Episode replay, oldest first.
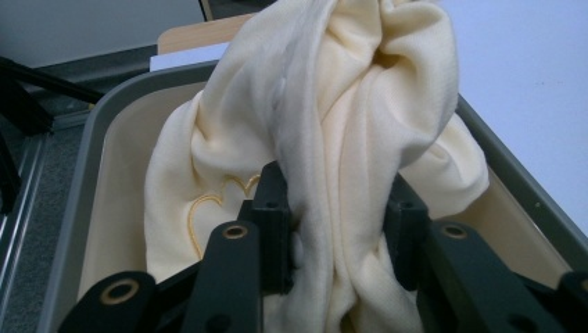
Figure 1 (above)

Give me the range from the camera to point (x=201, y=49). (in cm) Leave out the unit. 35
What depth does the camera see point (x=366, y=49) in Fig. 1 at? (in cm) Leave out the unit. 9
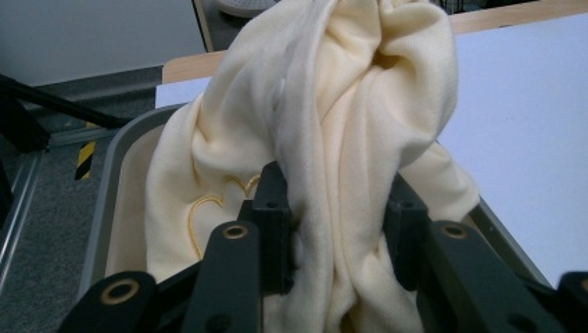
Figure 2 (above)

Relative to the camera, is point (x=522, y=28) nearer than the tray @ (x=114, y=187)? Nope
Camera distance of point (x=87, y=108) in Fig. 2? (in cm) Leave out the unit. 119
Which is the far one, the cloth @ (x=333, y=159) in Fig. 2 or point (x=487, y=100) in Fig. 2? point (x=487, y=100) in Fig. 2
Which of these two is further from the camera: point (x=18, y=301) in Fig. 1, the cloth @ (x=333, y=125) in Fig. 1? point (x=18, y=301) in Fig. 1
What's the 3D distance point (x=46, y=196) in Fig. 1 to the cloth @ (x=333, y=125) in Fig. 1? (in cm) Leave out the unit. 127
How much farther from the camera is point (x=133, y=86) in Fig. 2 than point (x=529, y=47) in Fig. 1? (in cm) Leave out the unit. 104
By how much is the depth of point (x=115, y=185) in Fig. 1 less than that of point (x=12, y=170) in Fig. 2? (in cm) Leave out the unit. 98
